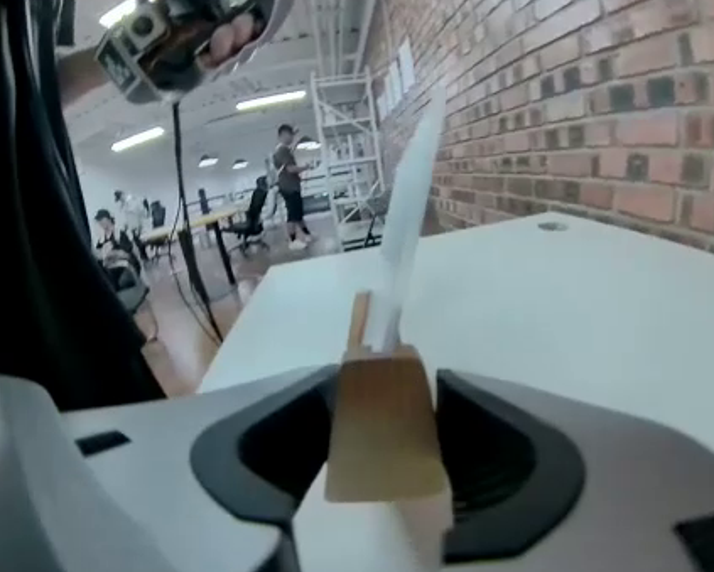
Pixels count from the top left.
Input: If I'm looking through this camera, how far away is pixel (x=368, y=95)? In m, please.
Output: I'd say 2.152 meters.
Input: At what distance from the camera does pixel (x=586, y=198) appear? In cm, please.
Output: Estimated at 37.0 centimeters.
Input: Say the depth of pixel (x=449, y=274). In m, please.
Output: Pixel (x=449, y=274) sits about 0.305 meters away.
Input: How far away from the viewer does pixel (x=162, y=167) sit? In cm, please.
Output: That's 410.0 centimeters.
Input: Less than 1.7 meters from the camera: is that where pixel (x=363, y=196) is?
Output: no
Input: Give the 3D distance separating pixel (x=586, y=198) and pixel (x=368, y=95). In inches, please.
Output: It comes to 100.0 inches.
